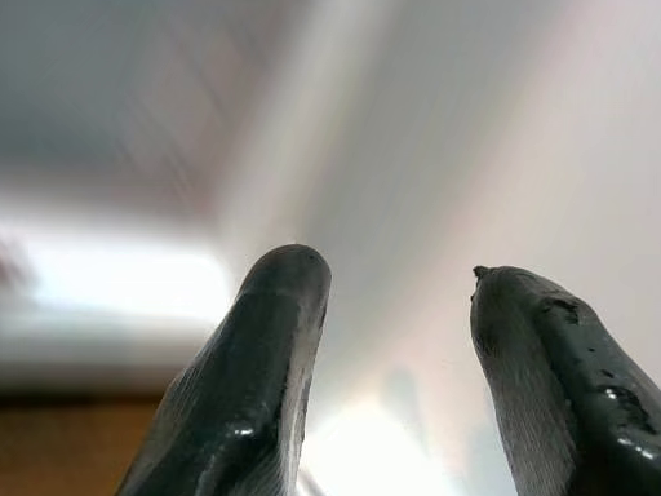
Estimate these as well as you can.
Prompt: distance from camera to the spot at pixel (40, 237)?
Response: About 289 millimeters.

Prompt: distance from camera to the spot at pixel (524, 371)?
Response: About 74 millimeters.

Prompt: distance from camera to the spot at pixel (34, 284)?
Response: About 251 millimeters.

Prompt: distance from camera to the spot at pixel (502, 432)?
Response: About 85 millimeters.

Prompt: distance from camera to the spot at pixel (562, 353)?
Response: About 66 millimeters.

